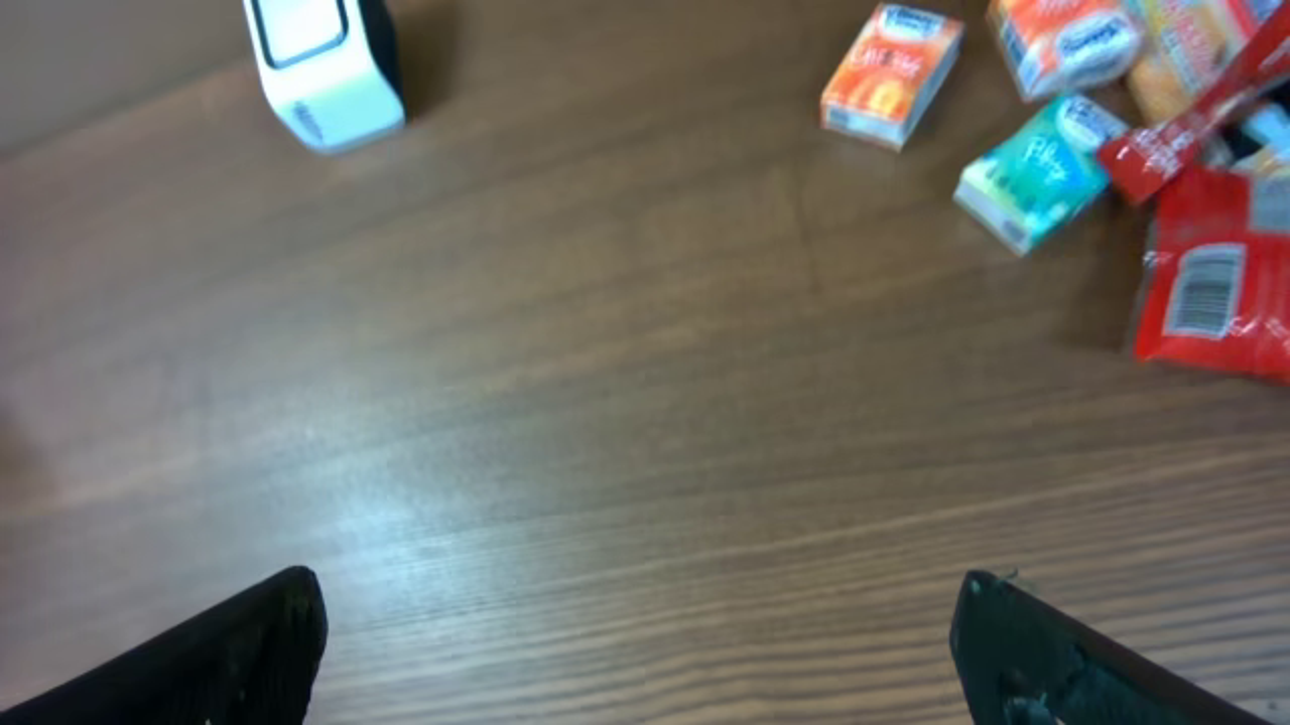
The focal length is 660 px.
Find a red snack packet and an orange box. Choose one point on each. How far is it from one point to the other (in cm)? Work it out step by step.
Red snack packet: pixel (1216, 301), depth ~ 27.8 cm
Orange box: pixel (897, 63), depth ~ 36.9 cm
Offset in the image plane ~ 17.6 cm
Depth offset = 36.9 - 27.8 = 9.1 cm
Total distance = sqrt(offset in the image plane**2 + depth offset**2) = sqrt(17.6**2 + 9.1**2) = 19.8 cm
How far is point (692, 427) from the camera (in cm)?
36.6
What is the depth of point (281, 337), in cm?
47.1
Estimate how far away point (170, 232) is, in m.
0.543
